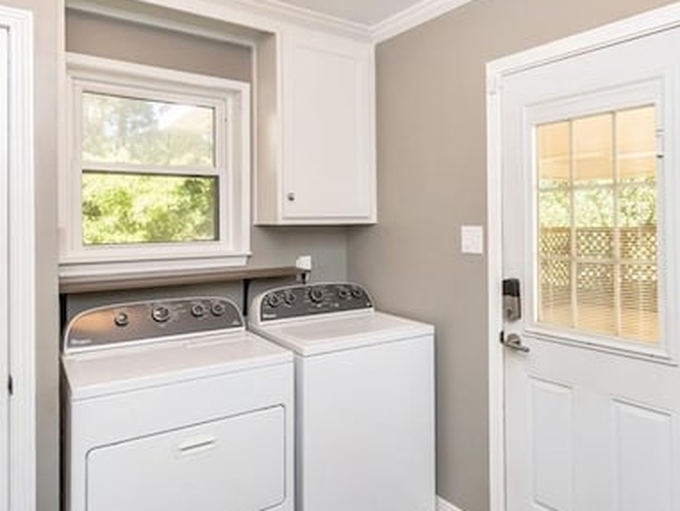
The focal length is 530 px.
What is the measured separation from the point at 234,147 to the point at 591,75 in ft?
5.99

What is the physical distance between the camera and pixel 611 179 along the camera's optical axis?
1762mm

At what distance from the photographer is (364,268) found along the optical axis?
3.03 metres

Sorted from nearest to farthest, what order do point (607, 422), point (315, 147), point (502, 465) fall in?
point (607, 422) < point (502, 465) < point (315, 147)

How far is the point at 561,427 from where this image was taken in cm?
200

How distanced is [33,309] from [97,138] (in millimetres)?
1019

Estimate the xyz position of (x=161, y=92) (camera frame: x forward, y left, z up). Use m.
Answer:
(2.67, 0.87, 0.82)

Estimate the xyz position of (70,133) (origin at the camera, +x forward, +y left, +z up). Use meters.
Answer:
(2.44, 1.18, 0.55)

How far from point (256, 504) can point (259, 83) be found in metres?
1.95

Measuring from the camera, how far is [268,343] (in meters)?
2.32

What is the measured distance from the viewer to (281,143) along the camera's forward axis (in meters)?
2.61

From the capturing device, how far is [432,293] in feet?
8.42

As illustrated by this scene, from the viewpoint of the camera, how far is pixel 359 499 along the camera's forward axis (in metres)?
2.32

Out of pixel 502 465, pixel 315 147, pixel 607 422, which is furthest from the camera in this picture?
pixel 315 147

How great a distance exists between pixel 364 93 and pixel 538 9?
3.60ft

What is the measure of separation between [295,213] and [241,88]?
29.4 inches

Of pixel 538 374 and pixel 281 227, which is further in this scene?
pixel 281 227

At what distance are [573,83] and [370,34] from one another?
1.33 metres

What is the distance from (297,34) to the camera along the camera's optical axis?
2623mm

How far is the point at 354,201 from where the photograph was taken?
284 cm

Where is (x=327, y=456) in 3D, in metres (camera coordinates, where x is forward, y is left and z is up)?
(2.23, 0.04, -0.81)

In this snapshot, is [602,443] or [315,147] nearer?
[602,443]

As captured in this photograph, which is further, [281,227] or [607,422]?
[281,227]
